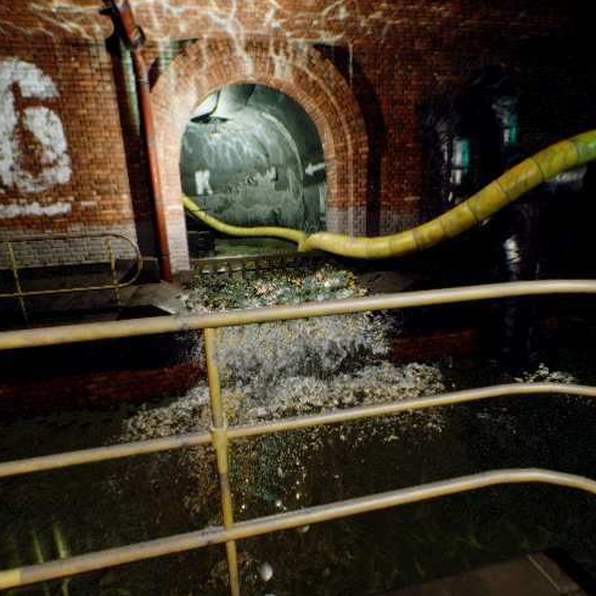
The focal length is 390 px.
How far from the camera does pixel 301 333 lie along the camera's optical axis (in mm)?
6505

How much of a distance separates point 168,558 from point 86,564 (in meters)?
6.73

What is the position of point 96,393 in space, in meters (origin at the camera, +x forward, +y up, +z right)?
(5.77, -1.45, -3.06)

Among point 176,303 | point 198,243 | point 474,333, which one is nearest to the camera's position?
point 176,303

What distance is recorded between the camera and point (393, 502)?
55.3 inches

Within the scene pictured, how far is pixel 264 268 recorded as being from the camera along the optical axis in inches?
339

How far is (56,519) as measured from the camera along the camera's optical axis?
604 centimetres

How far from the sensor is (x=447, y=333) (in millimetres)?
7075

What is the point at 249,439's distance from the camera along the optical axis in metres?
6.79

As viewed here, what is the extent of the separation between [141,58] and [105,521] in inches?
305

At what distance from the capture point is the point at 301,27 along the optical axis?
22.9ft

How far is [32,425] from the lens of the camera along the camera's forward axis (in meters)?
5.63

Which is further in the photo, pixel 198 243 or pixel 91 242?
pixel 198 243

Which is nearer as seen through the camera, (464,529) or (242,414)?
(242,414)

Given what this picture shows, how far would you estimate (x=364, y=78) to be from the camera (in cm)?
794

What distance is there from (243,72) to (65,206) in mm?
4155

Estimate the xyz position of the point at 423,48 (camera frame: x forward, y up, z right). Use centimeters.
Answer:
(800, 497, 250)

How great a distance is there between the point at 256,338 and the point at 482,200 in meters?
4.11

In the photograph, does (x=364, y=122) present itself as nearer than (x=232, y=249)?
Yes

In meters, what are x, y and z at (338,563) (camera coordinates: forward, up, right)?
(6.87, -4.78, 0.72)

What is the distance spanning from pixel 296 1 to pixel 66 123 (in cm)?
440

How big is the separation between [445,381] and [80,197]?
758 cm

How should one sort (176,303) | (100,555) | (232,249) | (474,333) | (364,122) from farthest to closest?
(232,249), (364,122), (474,333), (176,303), (100,555)
